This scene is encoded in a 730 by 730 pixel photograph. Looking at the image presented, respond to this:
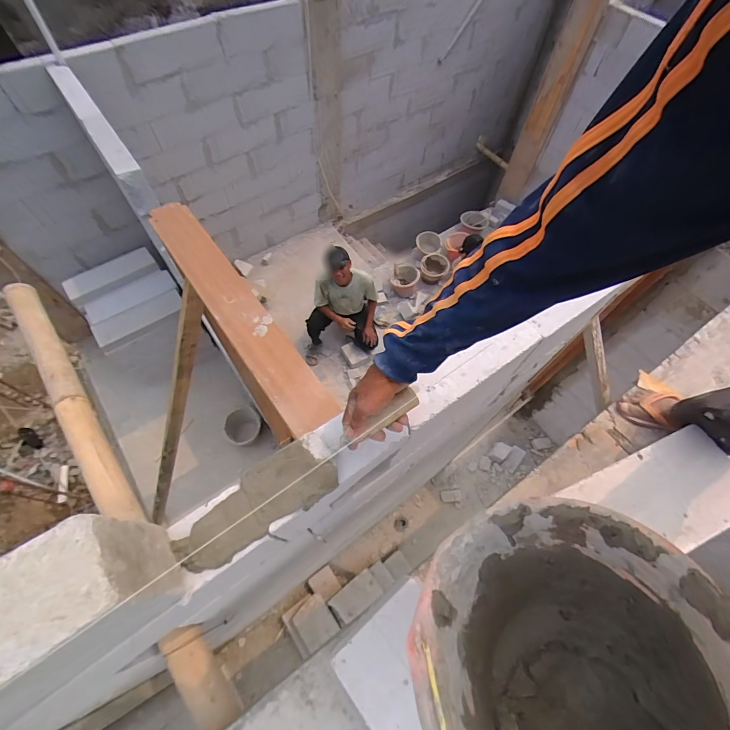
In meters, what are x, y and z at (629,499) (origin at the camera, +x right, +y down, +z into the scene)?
(0.567, 0.289, 0.786)

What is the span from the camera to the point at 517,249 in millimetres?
351

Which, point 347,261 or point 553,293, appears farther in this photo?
point 347,261

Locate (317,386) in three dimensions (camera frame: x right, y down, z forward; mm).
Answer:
(-102, 46, 786)

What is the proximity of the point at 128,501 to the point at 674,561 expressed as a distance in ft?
3.456

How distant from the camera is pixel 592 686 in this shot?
1.435 ft

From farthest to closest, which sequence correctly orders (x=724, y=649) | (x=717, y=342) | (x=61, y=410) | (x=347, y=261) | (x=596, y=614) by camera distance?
(x=347, y=261), (x=717, y=342), (x=61, y=410), (x=596, y=614), (x=724, y=649)

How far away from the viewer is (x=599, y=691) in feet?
1.418

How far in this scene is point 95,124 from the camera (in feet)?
6.172

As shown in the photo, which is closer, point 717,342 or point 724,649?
point 724,649

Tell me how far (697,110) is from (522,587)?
52.2 cm

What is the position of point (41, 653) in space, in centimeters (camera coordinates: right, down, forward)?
(-27.8, 24.8, 31.5)

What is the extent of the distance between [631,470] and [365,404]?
705 millimetres

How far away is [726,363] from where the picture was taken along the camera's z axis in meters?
1.140

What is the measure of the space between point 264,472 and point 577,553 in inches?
17.16

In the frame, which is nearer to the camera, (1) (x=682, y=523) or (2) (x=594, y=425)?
(1) (x=682, y=523)

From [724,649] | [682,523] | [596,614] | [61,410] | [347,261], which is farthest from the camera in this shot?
[347,261]

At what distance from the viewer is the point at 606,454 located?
3.157ft

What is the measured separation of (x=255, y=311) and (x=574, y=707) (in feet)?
2.792

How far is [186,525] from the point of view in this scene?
0.549m

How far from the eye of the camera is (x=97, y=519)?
0.383 meters

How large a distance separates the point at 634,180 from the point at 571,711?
556mm

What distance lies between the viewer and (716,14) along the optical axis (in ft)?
0.560
